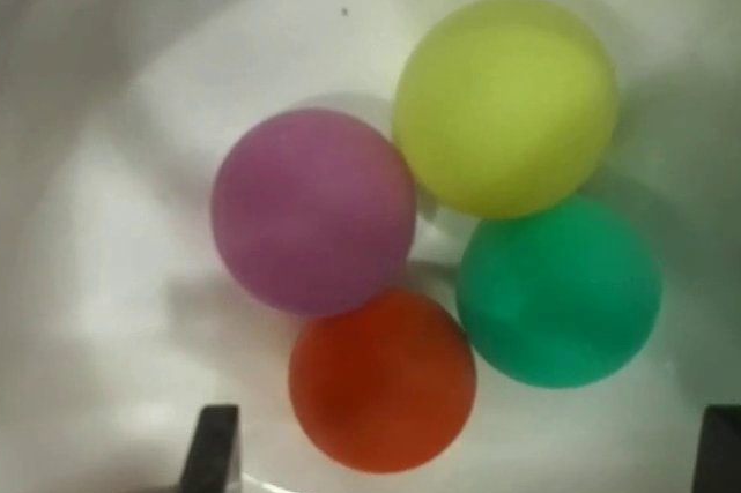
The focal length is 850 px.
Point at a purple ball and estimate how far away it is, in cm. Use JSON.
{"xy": [315, 185], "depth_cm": 16.9}
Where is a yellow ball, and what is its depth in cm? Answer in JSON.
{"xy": [505, 98], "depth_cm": 15.7}
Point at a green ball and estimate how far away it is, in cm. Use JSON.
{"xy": [561, 279], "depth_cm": 17.0}
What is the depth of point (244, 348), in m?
0.20
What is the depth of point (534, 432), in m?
0.21
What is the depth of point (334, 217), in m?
0.17
